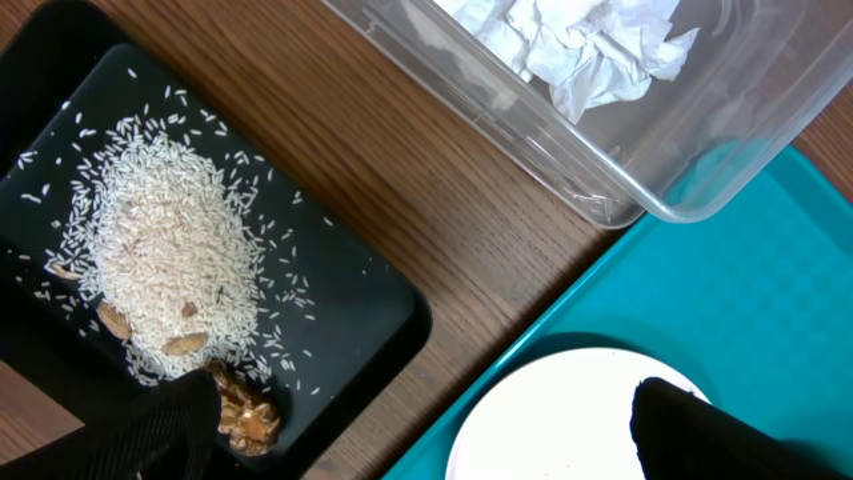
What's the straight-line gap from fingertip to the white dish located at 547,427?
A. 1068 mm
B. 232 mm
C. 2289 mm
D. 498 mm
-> B. 232 mm
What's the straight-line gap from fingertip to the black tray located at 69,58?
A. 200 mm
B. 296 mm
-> B. 296 mm
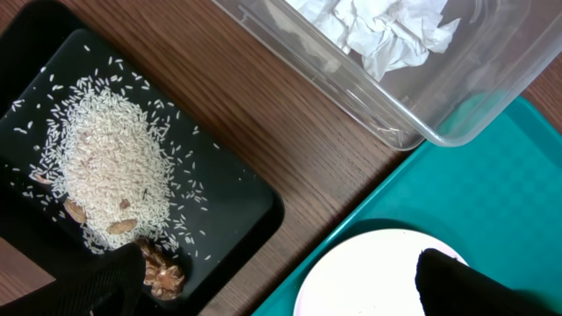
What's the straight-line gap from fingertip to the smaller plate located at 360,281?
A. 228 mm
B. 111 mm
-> A. 228 mm
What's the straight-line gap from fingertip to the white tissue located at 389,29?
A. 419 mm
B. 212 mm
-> B. 212 mm
